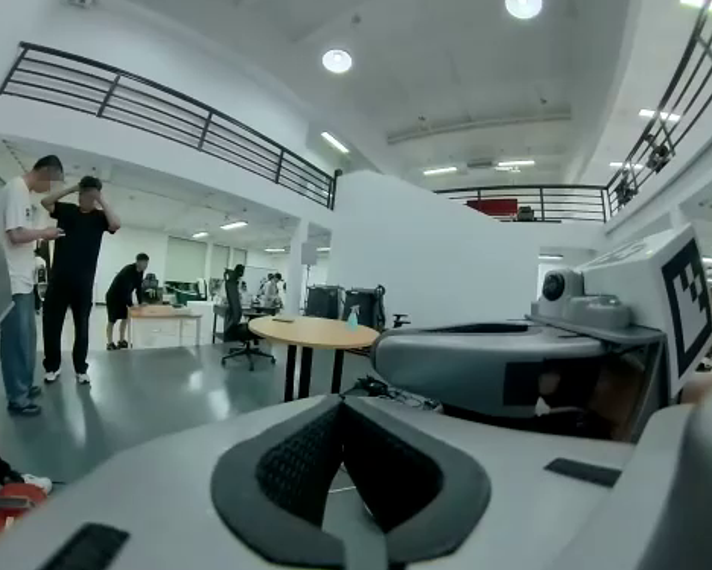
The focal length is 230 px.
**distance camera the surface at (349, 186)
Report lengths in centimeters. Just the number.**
490

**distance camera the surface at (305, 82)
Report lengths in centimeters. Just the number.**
398

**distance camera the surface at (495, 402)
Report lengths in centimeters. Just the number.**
8

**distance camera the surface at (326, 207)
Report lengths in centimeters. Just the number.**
509

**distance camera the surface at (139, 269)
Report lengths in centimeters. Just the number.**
261

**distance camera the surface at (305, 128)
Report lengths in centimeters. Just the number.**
444

